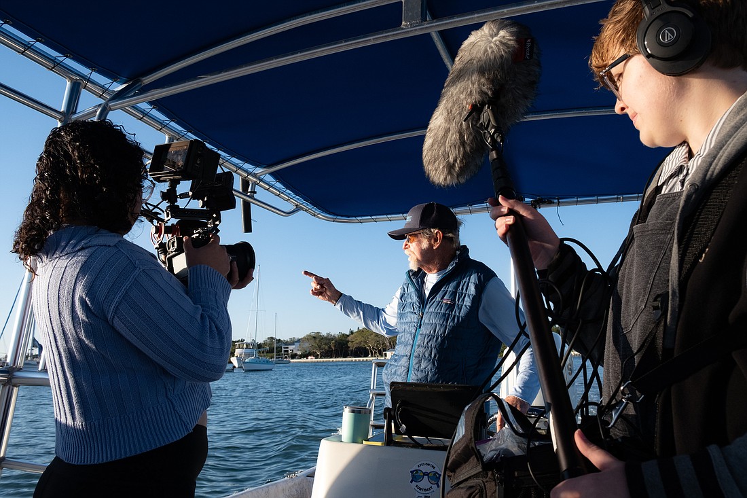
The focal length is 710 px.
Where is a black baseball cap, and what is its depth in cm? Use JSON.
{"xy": [426, 220], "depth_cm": 292.5}
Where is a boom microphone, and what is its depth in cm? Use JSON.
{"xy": [478, 87], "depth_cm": 139.2}
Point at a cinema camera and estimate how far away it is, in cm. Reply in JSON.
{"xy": [191, 217], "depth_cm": 186.1}
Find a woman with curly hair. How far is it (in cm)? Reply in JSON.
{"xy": [120, 325], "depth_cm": 153.7}
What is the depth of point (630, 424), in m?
1.19
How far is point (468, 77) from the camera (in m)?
1.41
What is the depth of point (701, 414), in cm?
107.9
